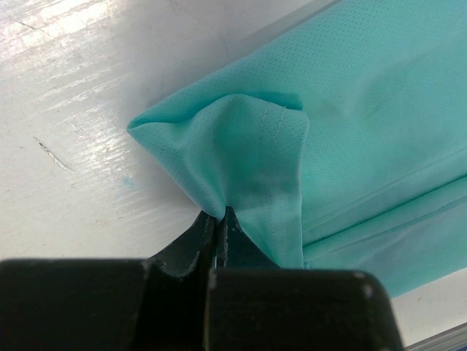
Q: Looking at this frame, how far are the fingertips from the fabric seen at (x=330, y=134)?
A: 68 millimeters
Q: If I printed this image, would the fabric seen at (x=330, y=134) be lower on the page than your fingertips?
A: no
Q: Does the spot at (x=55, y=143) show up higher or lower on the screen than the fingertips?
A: higher
